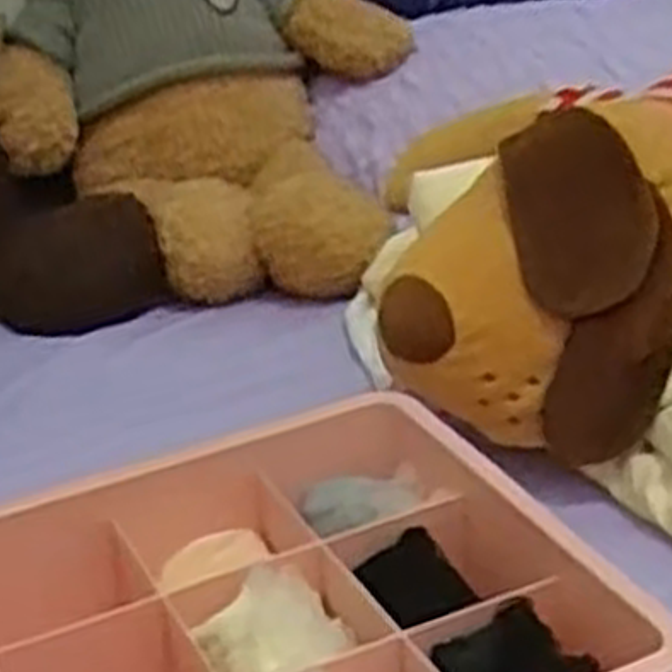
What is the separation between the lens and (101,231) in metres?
0.862

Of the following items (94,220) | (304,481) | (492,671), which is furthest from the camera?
(94,220)

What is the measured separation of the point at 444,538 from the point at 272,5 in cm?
57.5

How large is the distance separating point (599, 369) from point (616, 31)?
52.3 cm

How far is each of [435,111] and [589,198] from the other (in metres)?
0.317

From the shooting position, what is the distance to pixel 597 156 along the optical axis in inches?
25.22

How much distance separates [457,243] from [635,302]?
88mm

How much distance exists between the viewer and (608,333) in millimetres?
625

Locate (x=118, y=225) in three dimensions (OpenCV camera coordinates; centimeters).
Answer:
(-14.1, -7.0, 86.3)

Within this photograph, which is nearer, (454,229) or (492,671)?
(492,671)

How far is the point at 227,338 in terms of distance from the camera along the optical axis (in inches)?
33.48

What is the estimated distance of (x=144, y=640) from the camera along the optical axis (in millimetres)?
515

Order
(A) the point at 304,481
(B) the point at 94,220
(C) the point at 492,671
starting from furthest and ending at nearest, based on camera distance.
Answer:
(B) the point at 94,220 → (A) the point at 304,481 → (C) the point at 492,671

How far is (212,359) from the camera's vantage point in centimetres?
83.6

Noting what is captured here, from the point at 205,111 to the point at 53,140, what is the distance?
108mm

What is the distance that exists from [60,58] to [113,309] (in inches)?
8.87

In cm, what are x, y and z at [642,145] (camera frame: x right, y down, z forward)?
(14.6, -9.0, 64.6)

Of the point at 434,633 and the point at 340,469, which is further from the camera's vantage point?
the point at 340,469

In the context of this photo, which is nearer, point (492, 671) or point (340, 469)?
point (492, 671)

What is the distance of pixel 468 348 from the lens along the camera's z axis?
63.2 cm

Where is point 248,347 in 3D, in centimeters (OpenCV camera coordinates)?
(-5.6, 0.8, 83.9)

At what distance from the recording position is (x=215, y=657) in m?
0.515

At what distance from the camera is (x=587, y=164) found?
0.645 metres
